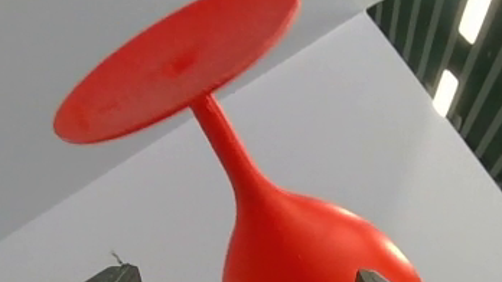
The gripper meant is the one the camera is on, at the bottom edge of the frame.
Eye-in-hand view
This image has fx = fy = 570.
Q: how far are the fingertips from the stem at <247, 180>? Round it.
3 centimeters.
